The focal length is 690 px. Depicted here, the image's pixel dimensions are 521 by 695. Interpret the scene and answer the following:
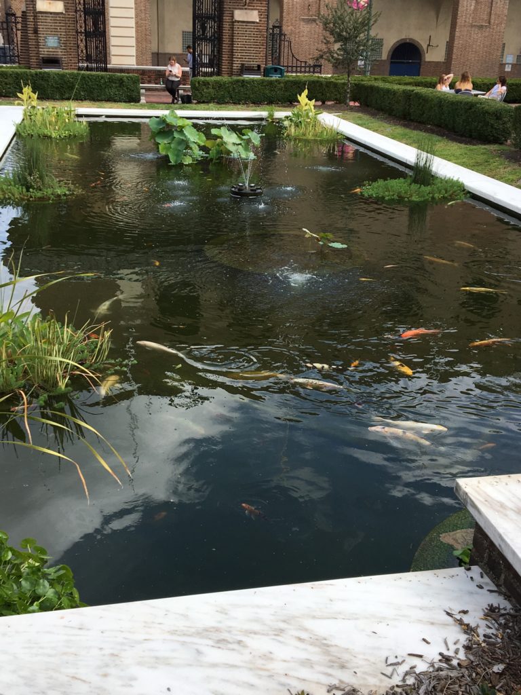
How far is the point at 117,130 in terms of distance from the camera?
48.7 ft

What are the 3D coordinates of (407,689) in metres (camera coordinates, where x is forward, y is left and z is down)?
(1.81, -0.38, 0.89)

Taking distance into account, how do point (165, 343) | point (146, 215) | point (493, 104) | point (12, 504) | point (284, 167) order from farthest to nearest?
1. point (493, 104)
2. point (284, 167)
3. point (146, 215)
4. point (165, 343)
5. point (12, 504)

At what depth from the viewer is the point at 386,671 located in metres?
1.88

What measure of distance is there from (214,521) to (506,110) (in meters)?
12.3

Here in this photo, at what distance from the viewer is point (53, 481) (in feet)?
10.4

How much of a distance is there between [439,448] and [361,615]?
147 cm

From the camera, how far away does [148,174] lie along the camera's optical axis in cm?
1004

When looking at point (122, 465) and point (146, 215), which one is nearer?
point (122, 465)

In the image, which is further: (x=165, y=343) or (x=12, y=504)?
(x=165, y=343)

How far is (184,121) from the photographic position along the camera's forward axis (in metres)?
10.9

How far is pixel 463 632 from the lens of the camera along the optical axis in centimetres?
202

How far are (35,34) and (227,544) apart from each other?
23308 mm

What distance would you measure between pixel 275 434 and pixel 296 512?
0.61 meters

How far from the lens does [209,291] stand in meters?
5.48

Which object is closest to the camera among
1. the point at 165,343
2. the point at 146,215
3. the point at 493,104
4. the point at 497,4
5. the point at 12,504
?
the point at 12,504

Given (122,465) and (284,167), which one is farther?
(284,167)

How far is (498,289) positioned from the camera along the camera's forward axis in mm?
5742

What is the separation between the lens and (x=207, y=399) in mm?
3844

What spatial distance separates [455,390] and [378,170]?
7746 mm

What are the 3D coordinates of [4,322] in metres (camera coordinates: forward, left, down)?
(3.48, 1.29, -0.13)

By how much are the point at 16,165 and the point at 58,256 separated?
3.89 meters

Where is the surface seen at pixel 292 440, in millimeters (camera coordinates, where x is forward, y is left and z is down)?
(3475, -158, 464)
